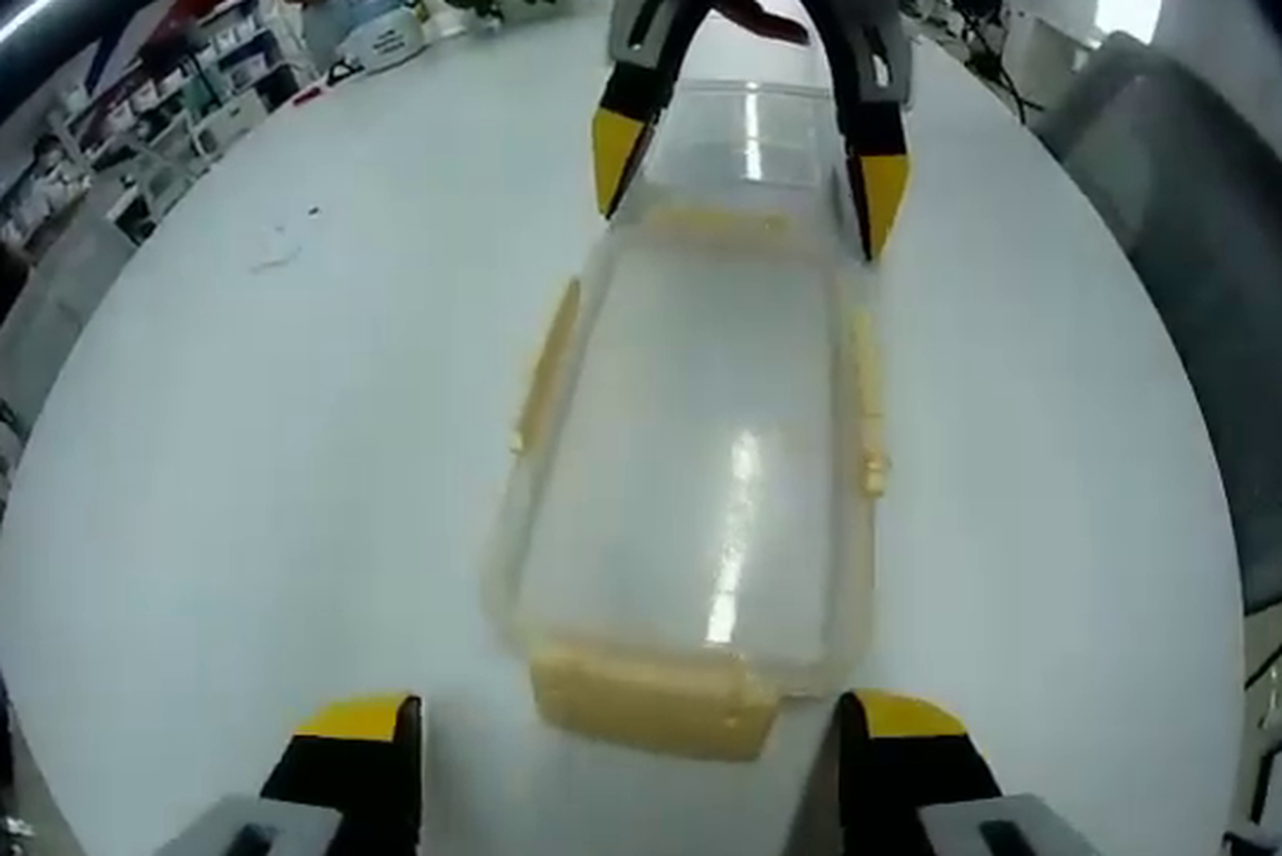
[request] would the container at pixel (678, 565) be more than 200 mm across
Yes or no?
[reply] No
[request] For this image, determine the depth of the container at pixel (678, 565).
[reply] The camera is 143 mm from the container at pixel (678, 565).
